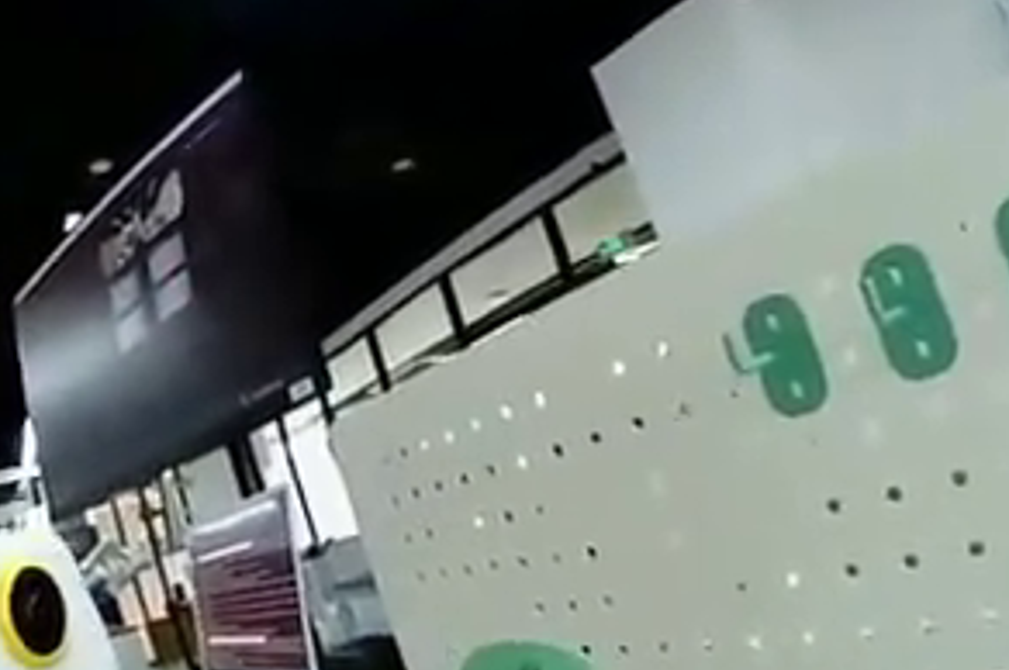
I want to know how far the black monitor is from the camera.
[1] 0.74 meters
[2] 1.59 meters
1
